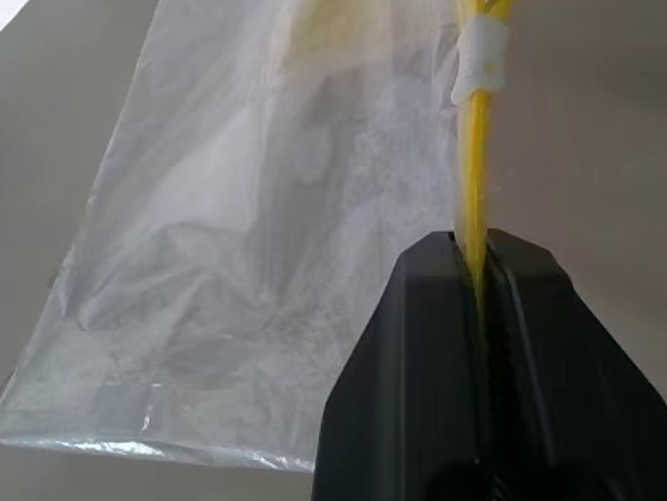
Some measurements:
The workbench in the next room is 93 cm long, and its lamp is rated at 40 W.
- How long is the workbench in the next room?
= The workbench is 93 cm long.
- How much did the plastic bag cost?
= The photo doesn't show the bag's price, so I can't tell.
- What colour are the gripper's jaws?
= Black
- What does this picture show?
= A black gripper holds a thin yellow strip with a white band around it, beside a clear plastic bag lying on a greyish surface.
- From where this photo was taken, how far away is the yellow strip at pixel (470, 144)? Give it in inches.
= 3.4
